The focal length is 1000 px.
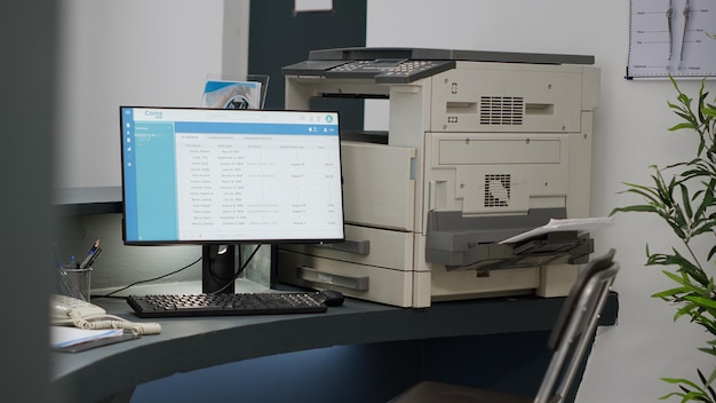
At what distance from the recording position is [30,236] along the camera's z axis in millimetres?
349

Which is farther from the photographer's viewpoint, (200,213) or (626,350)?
(626,350)

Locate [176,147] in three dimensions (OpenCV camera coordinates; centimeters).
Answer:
(-40, -12, 222)

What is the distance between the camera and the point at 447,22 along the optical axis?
304 centimetres

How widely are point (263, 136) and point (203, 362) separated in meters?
0.59

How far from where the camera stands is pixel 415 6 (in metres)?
3.12

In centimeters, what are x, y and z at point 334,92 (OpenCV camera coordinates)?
(-6, -28, 260)

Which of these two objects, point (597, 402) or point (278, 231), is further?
point (597, 402)

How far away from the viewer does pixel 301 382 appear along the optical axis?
274 centimetres

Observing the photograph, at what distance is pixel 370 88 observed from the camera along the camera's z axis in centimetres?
249

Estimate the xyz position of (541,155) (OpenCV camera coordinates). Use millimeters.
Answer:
(448, -113, 2436)

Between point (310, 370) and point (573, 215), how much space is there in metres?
0.83

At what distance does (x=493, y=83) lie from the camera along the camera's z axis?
235cm

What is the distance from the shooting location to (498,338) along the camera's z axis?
9.31ft

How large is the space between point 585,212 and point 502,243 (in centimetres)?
37

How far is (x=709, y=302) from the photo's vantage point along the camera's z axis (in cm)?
225

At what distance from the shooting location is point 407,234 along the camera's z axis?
2248mm

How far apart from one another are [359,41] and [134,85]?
111 cm

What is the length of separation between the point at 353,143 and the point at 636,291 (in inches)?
34.0

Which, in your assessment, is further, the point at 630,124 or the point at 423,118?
the point at 630,124

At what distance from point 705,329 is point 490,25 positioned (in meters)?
1.06
